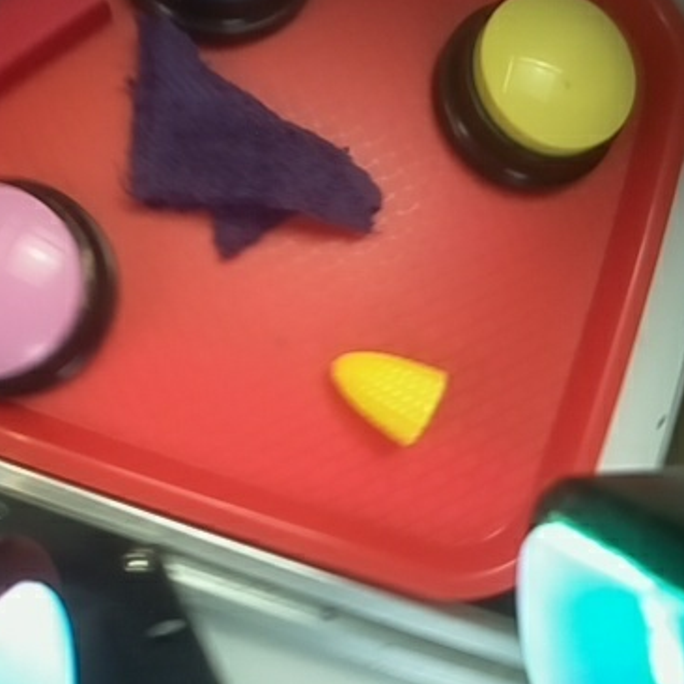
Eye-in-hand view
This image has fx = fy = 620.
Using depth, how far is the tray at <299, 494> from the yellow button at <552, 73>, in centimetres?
Around 19.5 cm.
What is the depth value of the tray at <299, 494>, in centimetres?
Around 25.4 cm.
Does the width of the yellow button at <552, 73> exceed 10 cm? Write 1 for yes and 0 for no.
0
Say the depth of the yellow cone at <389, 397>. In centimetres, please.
Around 23.4 cm.
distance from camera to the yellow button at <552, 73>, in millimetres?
Around 236 mm.
